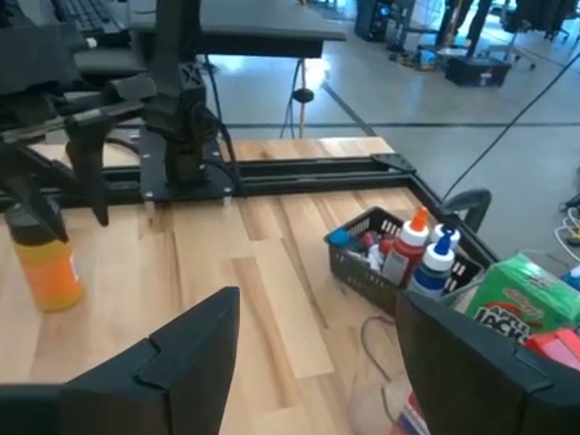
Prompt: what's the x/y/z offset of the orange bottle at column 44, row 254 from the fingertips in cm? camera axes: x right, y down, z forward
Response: (-23.3, 0.2, 26.7)

